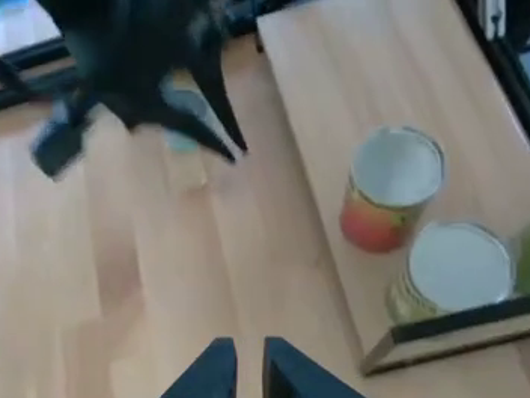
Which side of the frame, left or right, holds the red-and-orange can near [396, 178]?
right

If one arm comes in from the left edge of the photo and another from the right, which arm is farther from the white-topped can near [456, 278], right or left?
left

